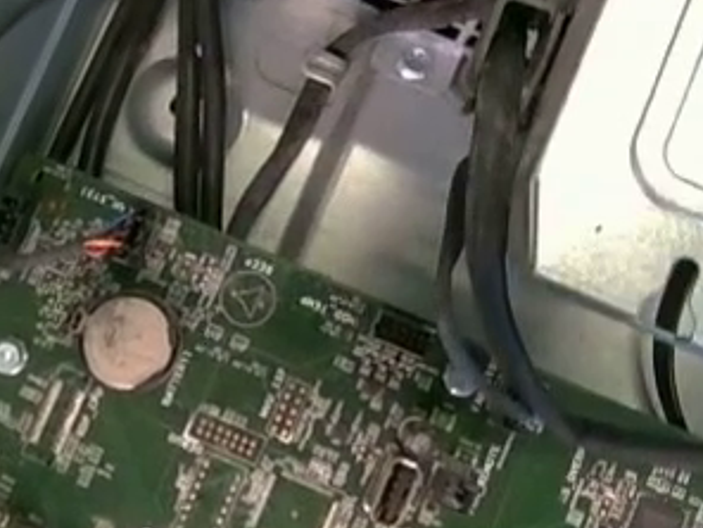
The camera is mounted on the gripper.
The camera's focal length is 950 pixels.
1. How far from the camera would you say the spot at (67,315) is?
20.7 centimeters
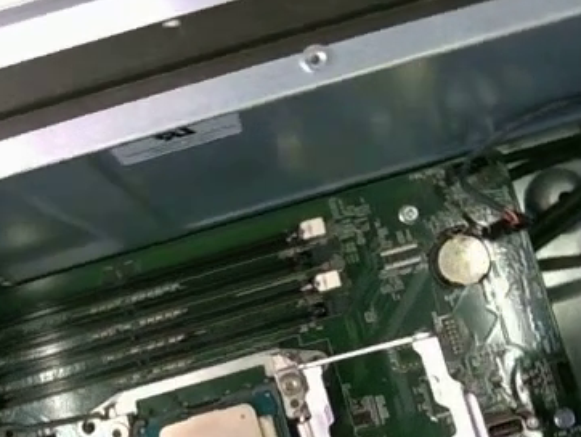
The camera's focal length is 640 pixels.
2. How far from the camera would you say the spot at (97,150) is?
10.9 centimeters
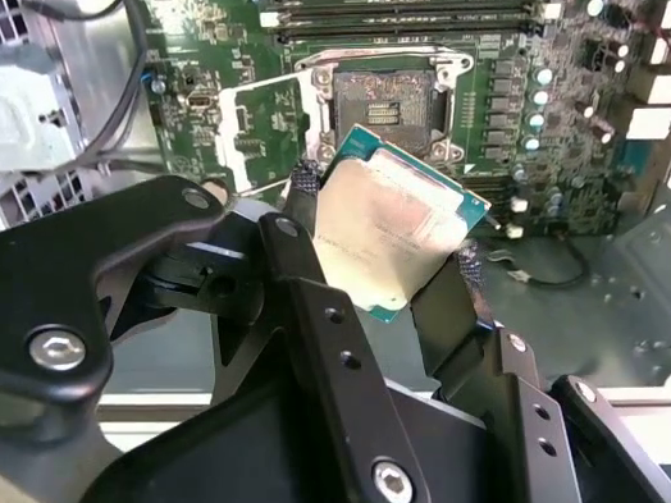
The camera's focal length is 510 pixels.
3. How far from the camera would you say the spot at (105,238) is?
8.2 centimeters
